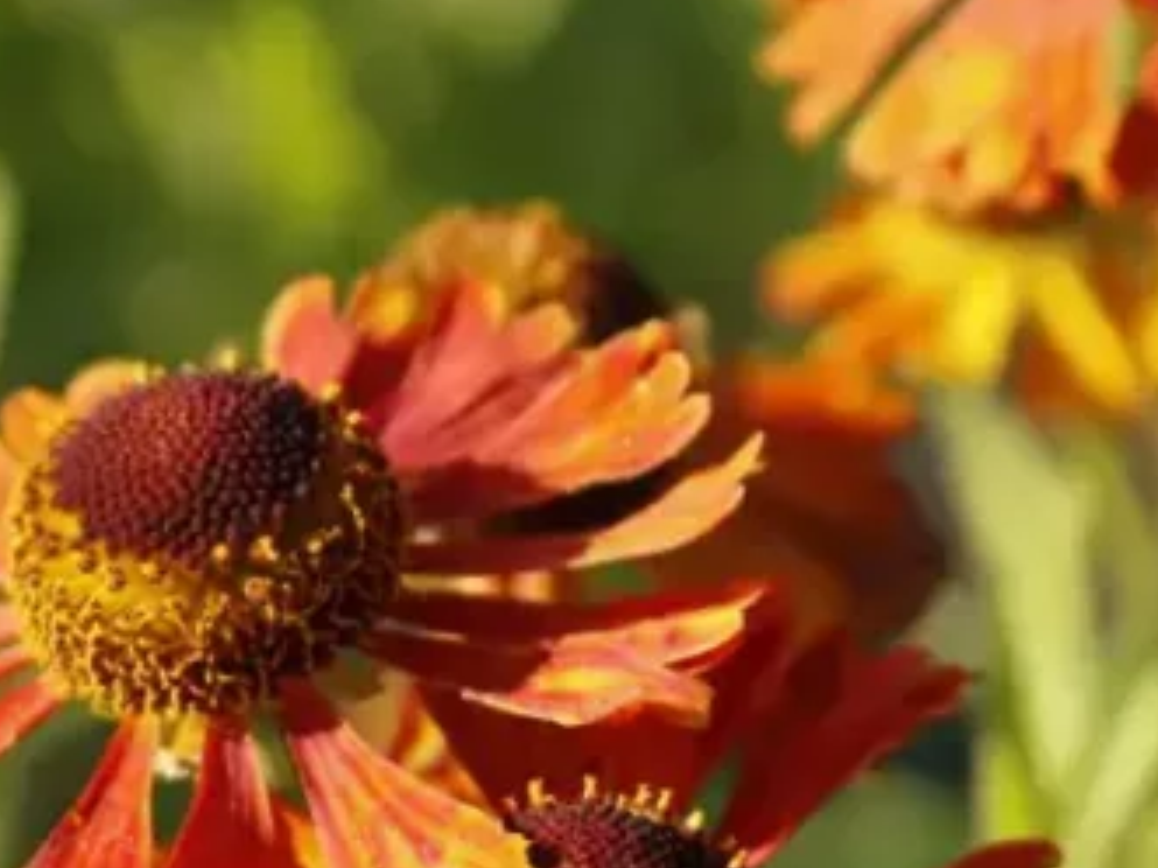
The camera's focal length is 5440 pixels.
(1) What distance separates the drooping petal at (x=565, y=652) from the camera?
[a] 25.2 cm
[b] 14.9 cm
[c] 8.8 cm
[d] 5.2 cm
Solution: [a]
